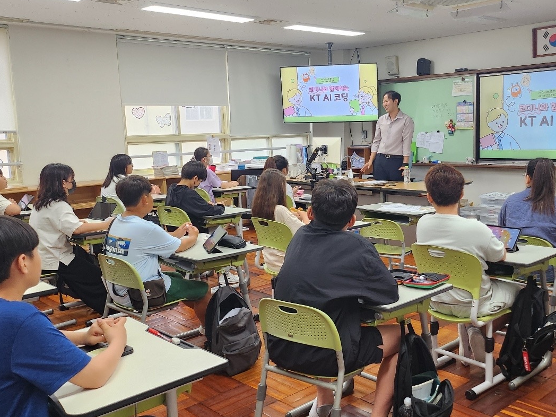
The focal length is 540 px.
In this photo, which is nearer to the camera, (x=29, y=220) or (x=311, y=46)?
(x=29, y=220)

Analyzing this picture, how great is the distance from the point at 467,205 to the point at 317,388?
3142 mm

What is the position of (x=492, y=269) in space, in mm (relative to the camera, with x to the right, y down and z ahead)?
(1153, 327, 2849)

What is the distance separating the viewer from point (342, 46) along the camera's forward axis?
8816 mm

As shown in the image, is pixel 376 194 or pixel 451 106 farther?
pixel 451 106

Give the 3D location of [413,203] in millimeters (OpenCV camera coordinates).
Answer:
(1371, -45, 5408)

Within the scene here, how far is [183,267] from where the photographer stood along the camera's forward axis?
3.28 meters

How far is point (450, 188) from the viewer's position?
2.77 meters

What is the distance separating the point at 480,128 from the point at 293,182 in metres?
2.86

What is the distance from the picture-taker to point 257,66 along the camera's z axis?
8546 millimetres

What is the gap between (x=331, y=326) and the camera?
2.03 metres

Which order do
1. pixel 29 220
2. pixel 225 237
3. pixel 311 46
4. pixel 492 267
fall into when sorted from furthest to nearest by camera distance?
pixel 311 46 → pixel 29 220 → pixel 225 237 → pixel 492 267

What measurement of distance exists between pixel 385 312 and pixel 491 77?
5.98m

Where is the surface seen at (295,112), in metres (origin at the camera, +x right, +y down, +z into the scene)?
(0.29, -1.55, 8.73)

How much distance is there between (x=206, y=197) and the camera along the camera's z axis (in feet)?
18.5

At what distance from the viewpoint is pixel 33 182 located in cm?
678

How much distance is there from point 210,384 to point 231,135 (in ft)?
18.7

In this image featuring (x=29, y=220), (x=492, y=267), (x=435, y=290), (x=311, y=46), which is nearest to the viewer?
(x=435, y=290)

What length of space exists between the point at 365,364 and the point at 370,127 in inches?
280

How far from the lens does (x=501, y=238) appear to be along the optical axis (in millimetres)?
2927

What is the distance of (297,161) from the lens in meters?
7.57

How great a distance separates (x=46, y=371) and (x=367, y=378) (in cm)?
182

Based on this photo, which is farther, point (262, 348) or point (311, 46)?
point (311, 46)
